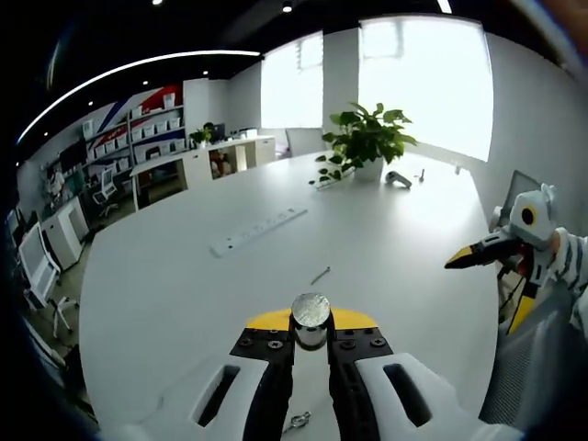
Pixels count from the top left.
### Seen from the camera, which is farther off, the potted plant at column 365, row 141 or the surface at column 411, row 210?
potted plant at column 365, row 141

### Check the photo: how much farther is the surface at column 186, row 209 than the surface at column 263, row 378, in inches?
22.1

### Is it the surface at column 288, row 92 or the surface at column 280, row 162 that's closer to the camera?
surface at column 280, row 162

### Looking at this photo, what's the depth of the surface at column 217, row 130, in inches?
113.9

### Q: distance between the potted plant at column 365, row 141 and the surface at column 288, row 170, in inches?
16.9

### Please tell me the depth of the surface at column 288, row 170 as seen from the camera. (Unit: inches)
38.7

